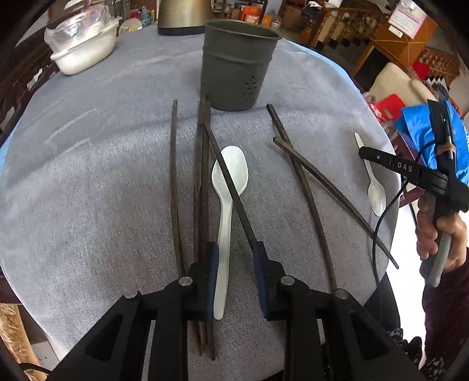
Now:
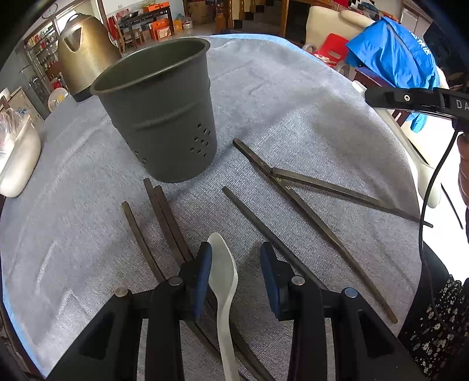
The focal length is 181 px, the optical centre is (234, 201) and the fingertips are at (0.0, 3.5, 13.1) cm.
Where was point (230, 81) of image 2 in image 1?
[285, 76]
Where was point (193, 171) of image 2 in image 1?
[233, 105]
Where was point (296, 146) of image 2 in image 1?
[308, 131]
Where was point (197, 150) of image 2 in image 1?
[242, 92]
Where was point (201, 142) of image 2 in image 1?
[248, 88]
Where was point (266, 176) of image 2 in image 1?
[279, 134]
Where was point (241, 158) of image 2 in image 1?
[268, 116]
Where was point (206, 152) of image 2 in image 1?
[247, 99]
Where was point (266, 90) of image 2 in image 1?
[307, 94]
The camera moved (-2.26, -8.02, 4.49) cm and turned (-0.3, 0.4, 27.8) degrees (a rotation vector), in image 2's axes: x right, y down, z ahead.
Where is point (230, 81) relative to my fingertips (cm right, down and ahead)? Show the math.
Match in image 1: (285, 76)
Lens distortion: too large to triangulate
Depth ≈ 24.6 cm
Right of the camera ≈ -0.5 cm
Down from the camera ≈ -19.5 cm
Offset = (right, down, depth) - fingertips = (-0.5, -19.5, 24.6) - (0.0, 3.5, 13.1) = (-0.5, -23.0, 11.5) cm
Between the fingers? no
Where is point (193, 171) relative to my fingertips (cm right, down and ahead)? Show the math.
Match in image 1: (233, 105)
Lens distortion: too large to triangulate
Depth ≈ 16.2 cm
Right of the camera ≈ -3.8 cm
Down from the camera ≈ -2.8 cm
Offset = (right, down, depth) - fingertips = (-3.8, -2.8, 16.2) - (0.0, 3.5, 13.1) = (-3.8, -6.3, 3.1) cm
Between the fingers? no
